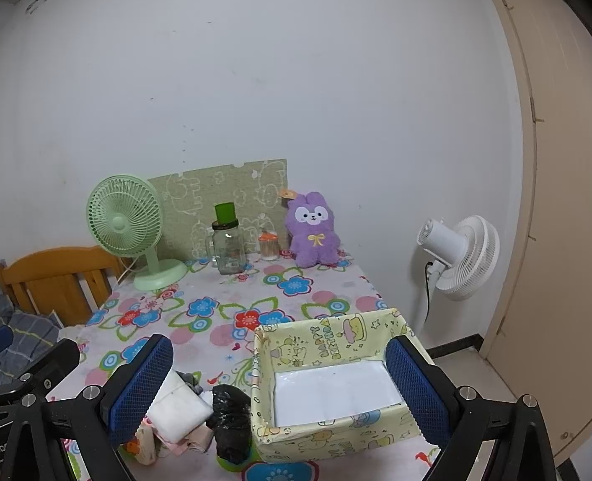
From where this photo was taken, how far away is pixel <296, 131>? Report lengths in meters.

Estimated at 0.711 m.

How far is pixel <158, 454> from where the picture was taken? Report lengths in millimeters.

Approximately 203 mm.

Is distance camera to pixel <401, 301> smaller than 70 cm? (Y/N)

N

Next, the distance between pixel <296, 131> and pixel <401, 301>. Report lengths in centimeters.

About 73.9 cm, straight-line.

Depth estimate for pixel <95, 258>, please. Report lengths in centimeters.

Looks like 70.4 cm.

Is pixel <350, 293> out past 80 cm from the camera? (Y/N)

N

